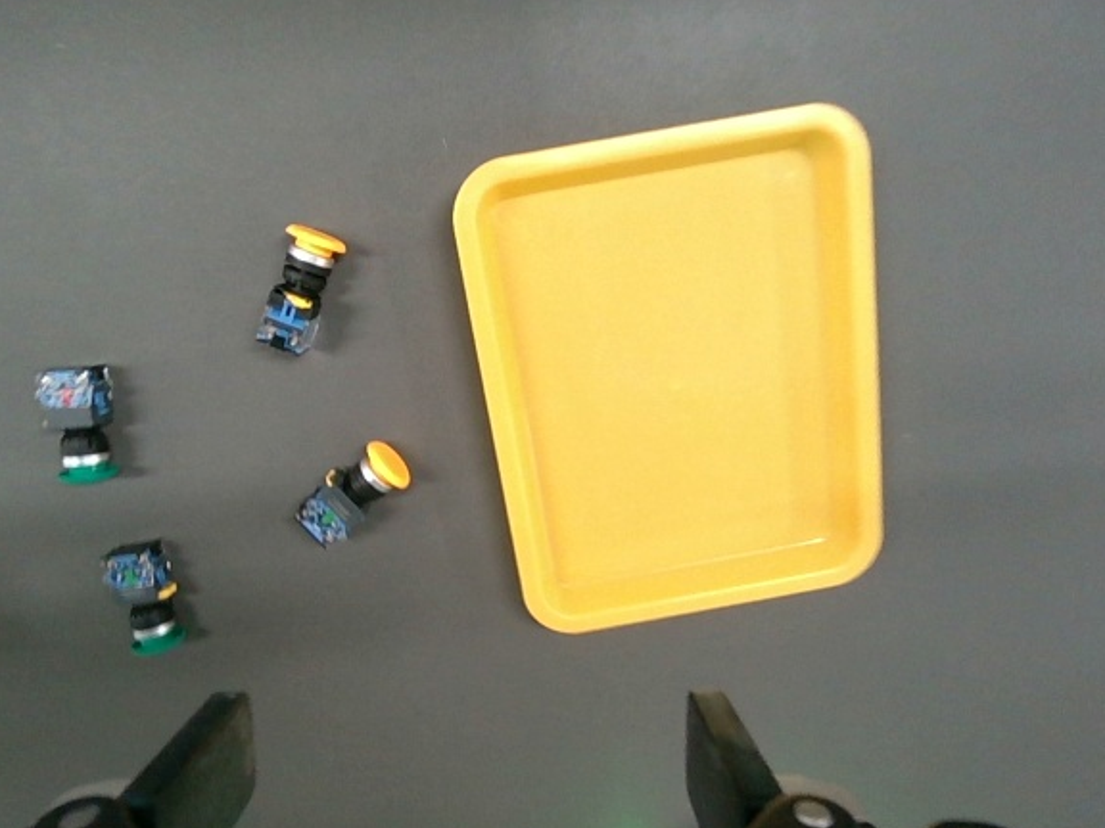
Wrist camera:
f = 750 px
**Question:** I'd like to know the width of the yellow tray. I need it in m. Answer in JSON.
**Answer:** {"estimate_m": 0.267}

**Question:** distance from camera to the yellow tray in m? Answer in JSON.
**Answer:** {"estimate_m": 0.521}

